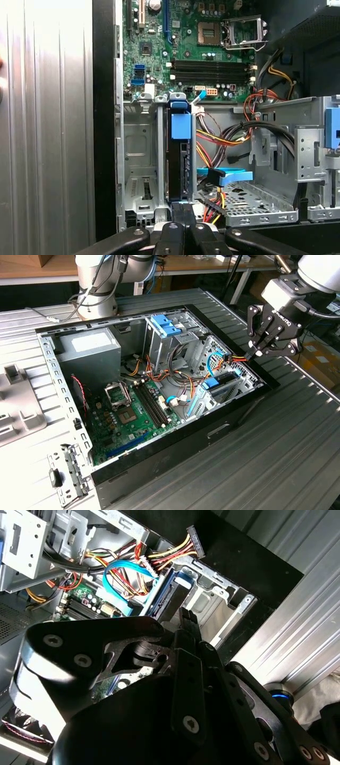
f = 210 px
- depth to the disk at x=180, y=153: 22.5cm
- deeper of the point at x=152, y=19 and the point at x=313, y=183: The point at x=152, y=19
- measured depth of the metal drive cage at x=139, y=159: 36.8cm
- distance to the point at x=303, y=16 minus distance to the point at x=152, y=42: -7.8cm
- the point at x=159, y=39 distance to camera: 35.4cm
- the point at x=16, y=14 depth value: 34.2cm
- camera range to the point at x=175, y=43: 35.8cm
